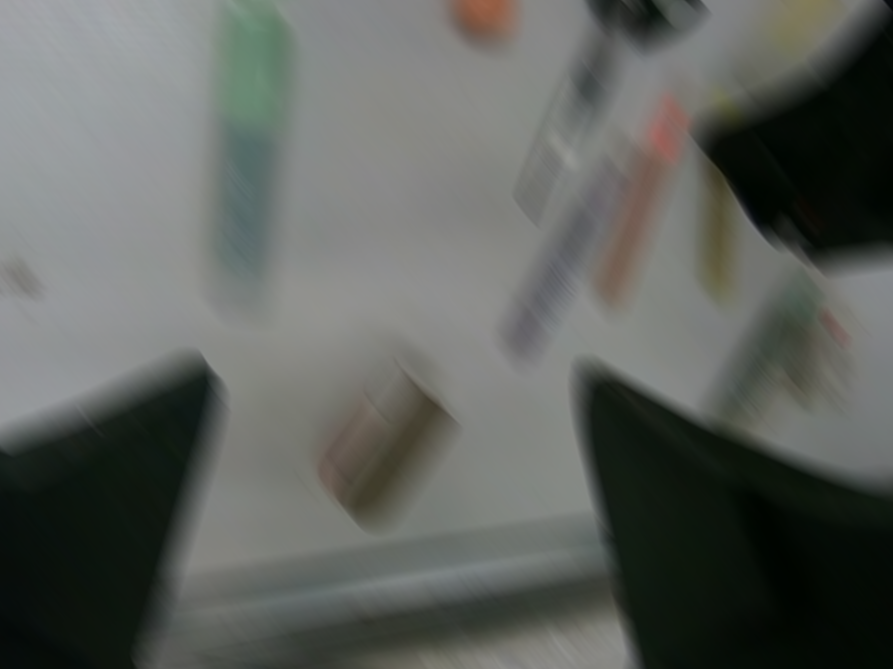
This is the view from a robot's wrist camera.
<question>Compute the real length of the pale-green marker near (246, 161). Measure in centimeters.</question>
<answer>about 11.9 centimeters</answer>
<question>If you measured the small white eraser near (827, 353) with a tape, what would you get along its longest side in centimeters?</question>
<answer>about 5.8 centimeters</answer>
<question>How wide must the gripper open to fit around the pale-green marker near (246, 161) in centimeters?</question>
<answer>about 2.4 centimeters</answer>
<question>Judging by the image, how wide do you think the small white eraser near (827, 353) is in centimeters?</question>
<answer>about 3.3 centimeters</answer>
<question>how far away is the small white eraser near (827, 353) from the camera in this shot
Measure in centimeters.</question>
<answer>about 34.2 centimeters</answer>
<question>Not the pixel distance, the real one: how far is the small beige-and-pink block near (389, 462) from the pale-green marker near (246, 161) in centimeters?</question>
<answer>about 13.2 centimeters</answer>
